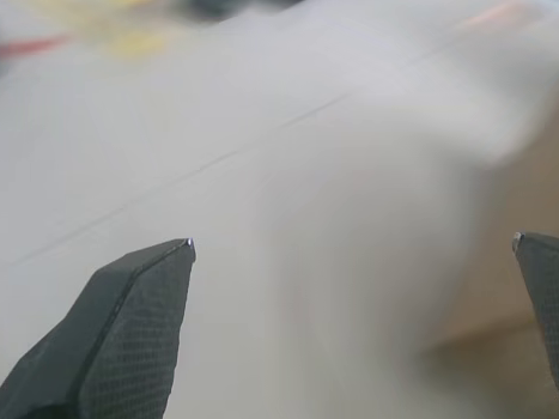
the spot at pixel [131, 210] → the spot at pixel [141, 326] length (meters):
0.229
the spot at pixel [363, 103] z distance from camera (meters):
0.386
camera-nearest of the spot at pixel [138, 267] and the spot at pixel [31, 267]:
spot at pixel [138, 267]
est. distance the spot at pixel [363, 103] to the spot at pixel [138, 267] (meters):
0.335
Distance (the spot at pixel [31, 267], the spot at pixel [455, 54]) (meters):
0.409
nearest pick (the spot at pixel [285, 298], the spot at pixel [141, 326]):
spot at pixel [141, 326]
